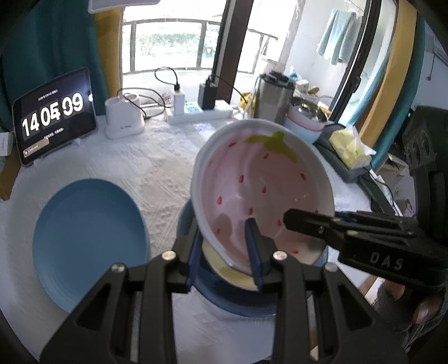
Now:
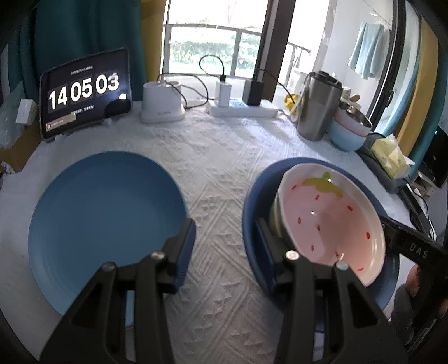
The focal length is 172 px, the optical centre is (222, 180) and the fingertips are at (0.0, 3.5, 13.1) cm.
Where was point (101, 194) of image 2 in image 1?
[81, 216]
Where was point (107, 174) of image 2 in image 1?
[83, 198]
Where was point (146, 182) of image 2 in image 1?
[114, 203]
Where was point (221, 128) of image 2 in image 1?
[176, 137]
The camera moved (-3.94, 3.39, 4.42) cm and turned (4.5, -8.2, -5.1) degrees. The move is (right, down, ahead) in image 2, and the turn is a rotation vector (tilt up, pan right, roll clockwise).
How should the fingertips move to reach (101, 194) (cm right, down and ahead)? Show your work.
Same point in image 1: (81, 216)
Lens distortion: too large to triangulate
Depth by eye ≈ 16.8 cm
Right of the camera ≈ -14.6 cm
Down from the camera ≈ 1.7 cm
Offset = (right, down, depth) - fingertips = (-14.6, 1.7, 16.8) - (0.0, 3.5, 13.1) = (-14.6, -1.8, 3.7) cm
Between the fingers? no
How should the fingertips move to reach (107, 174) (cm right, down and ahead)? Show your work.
Same point in image 1: (83, 198)
Lens distortion: too large to triangulate
Depth by eye ≈ 17.8 cm
Right of the camera ≈ -14.3 cm
Down from the camera ≈ -0.8 cm
Offset = (right, down, depth) - fingertips = (-14.3, -0.8, 17.8) - (0.0, 3.5, 13.1) = (-14.3, -4.3, 4.7) cm
Between the fingers? no
